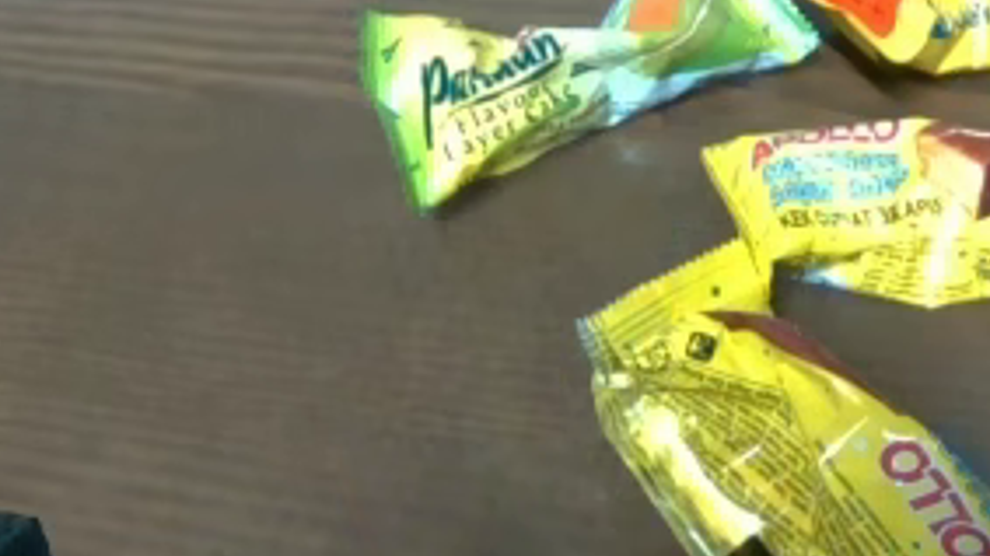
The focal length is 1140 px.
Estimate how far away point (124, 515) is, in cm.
24.8
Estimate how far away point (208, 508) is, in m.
0.25
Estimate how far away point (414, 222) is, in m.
0.30
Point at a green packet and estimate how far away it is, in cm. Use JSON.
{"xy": [484, 96], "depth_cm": 29.3}
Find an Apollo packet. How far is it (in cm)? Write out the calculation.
Position in the image: (921, 211)
Opposite edges: (952, 129), (968, 299)
Size in pixels = √((968 - 952)² + (299 - 129)²) = 171 px
Real size ≈ 4.1 cm
Distance from the camera = focal length · real size / size in pixels = 1140 · 4.1 / 171 = 27.3 cm
